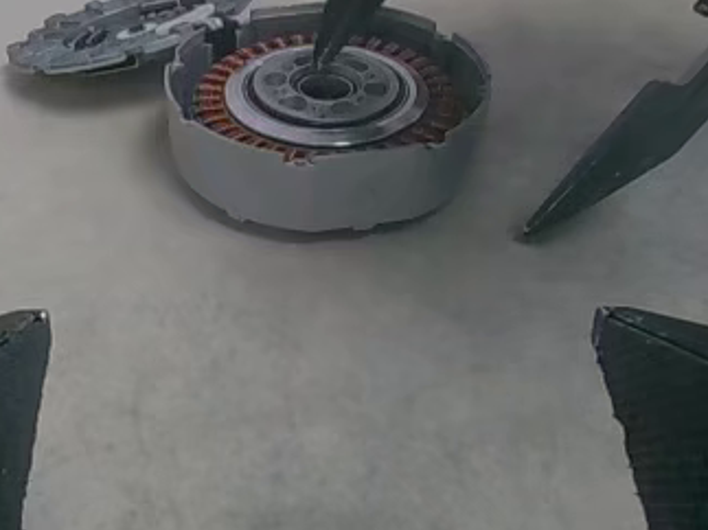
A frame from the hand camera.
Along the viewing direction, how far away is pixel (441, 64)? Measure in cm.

I'd estimate 26.2 cm.

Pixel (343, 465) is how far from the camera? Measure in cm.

The depth is 17.3 cm.

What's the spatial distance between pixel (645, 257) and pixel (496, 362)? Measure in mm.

My estimate is 55 mm.

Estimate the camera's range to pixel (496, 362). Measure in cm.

It's roughly 19.6 cm from the lens.

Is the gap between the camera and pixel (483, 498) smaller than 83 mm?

Nope

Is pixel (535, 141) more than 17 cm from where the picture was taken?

Yep

